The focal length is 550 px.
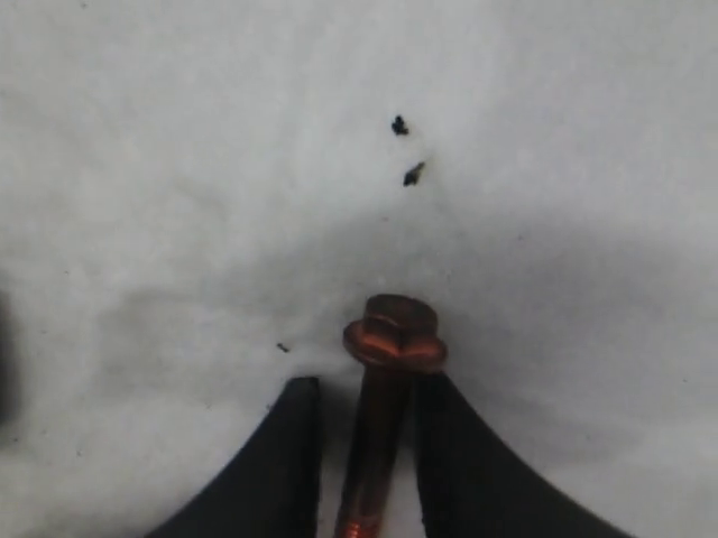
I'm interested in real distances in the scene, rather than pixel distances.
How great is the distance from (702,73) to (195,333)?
4.45 inches

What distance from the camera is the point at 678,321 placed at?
0.119 m

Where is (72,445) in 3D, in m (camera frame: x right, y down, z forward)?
(-0.060, 0.042, 0.116)

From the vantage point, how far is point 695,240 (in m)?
0.116

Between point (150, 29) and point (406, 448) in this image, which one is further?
point (406, 448)

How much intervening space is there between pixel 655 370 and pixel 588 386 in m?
0.015

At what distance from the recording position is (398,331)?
0.102 m

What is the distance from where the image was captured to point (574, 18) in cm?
10.4

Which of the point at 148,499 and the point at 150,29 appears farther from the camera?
the point at 148,499

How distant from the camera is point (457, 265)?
0.113 metres

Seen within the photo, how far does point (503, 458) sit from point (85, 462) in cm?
8.7

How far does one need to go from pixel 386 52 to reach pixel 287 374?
6.8 cm

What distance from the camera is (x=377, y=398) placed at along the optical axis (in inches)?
4.32

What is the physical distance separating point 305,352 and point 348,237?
26 mm

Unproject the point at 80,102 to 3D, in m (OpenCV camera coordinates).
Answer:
(-0.051, -0.026, 0.101)

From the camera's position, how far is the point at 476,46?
0.104 metres

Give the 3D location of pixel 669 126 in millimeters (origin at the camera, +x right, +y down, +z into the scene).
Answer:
(61, -24, 110)

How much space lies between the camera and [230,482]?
7.8 centimetres

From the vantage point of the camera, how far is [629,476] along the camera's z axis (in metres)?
0.127

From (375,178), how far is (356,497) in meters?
0.066

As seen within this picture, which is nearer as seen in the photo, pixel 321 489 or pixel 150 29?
pixel 150 29
